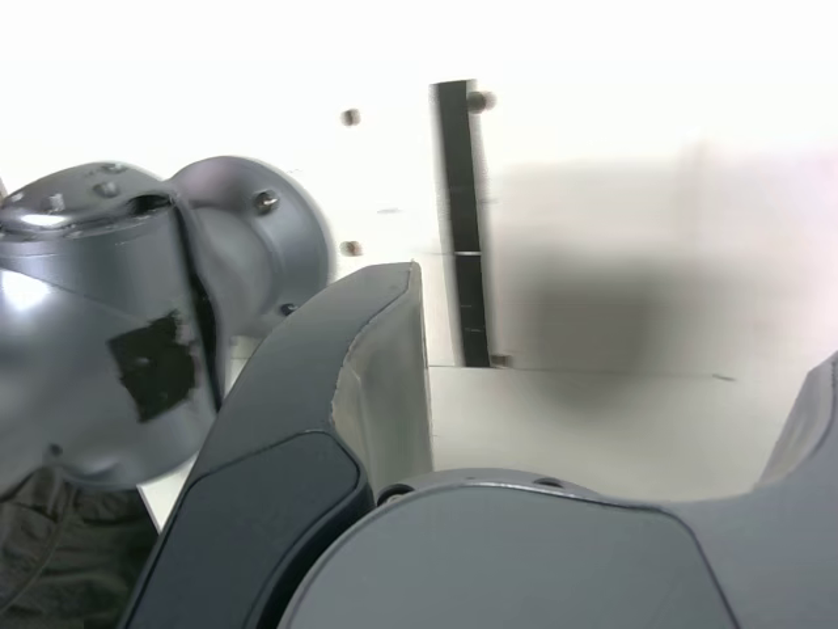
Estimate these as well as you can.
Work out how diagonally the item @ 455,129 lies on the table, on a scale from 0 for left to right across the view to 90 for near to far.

82 deg

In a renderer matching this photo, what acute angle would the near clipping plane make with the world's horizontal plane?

30 deg

